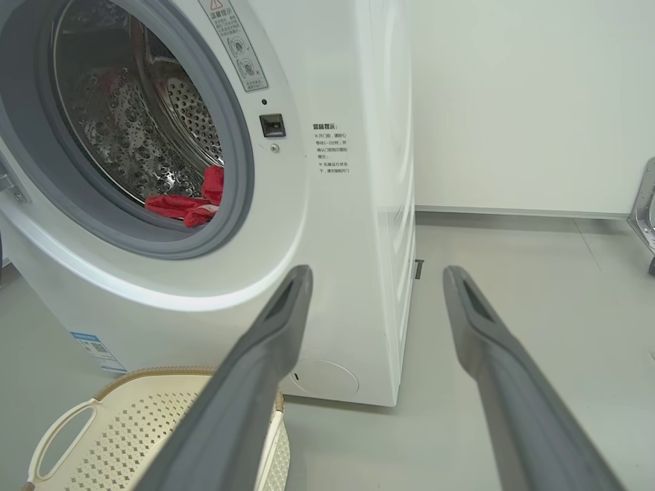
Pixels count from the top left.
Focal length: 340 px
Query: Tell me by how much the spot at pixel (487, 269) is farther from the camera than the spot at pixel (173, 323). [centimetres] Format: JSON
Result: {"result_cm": 27.3}
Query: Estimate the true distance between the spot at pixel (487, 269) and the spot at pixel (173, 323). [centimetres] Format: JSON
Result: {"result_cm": 66.6}
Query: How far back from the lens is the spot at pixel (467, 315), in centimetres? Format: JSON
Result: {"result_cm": 8.2}
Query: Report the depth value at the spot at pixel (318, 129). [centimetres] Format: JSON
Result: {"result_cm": 28.1}
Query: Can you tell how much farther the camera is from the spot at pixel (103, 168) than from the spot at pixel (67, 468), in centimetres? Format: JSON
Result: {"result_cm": 8.7}
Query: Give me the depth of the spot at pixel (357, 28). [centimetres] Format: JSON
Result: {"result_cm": 23.6}
